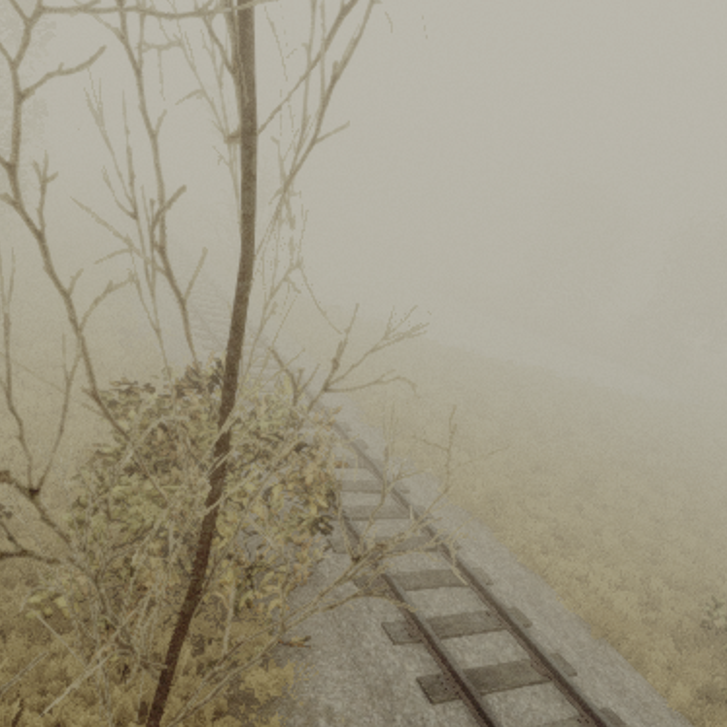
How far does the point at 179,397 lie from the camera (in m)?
7.33

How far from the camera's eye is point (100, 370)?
14.9 m

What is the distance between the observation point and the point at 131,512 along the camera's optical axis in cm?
683

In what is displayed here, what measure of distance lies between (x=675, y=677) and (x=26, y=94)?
426 inches

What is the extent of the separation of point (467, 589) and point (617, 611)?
327 centimetres

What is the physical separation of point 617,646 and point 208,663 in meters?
6.81

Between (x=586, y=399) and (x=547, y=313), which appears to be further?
(x=547, y=313)

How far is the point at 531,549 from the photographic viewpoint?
11.3 meters

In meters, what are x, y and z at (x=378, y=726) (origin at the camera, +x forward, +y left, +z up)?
(6.71, -0.17, -4.17)

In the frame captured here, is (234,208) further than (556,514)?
Yes

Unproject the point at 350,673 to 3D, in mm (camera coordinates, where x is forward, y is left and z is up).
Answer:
(7414, 147, -3889)

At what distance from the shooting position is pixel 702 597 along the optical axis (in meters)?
12.0

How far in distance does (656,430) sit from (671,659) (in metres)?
16.9

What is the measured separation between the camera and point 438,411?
62.0 feet

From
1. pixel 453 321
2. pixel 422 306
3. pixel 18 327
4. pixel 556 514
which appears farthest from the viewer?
pixel 422 306

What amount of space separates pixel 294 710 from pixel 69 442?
6828mm

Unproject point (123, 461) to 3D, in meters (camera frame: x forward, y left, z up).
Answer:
(3.60, 1.35, -0.57)

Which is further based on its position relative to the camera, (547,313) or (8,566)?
(547,313)

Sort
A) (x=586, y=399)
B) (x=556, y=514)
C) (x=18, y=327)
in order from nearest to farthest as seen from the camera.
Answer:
(x=556, y=514)
(x=18, y=327)
(x=586, y=399)
